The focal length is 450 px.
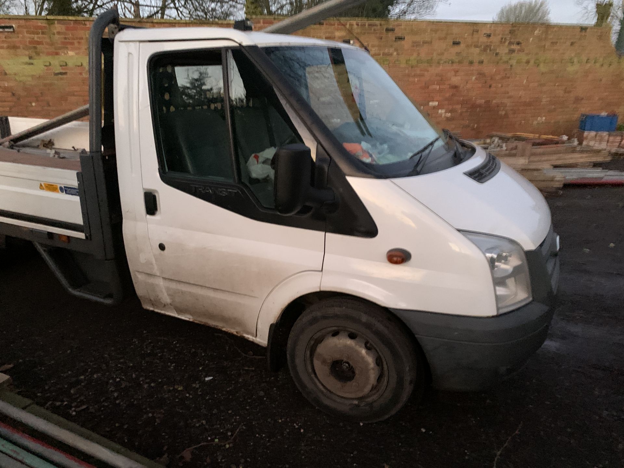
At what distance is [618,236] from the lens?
5793mm

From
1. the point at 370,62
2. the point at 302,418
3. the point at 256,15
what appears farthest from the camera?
the point at 256,15

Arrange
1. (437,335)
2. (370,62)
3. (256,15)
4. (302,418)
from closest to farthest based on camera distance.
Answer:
(437,335), (302,418), (370,62), (256,15)

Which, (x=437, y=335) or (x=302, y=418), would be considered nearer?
(x=437, y=335)

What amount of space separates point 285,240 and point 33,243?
244cm

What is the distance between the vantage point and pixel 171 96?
2.83 m

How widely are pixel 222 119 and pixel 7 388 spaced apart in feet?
7.19

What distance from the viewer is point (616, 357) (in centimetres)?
330

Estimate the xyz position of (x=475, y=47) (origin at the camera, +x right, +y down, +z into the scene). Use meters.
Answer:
(3.97, -4.54, 10.93)

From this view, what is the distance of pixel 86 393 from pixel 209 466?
1.11m

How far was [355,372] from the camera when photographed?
2.60 metres

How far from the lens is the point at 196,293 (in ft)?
9.90

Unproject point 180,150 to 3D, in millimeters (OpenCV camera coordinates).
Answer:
(-838, -530, 2857)

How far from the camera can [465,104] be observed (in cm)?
1123

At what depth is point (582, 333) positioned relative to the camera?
11.8 ft

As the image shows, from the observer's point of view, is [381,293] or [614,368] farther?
[614,368]

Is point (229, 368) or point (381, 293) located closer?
point (381, 293)

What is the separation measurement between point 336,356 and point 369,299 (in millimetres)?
447

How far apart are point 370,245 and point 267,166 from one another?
761 millimetres

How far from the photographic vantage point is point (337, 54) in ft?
10.1

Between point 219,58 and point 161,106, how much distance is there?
0.51m

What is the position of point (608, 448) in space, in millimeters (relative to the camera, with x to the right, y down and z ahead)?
(1654, 1197, 2506)

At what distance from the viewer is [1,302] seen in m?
4.21
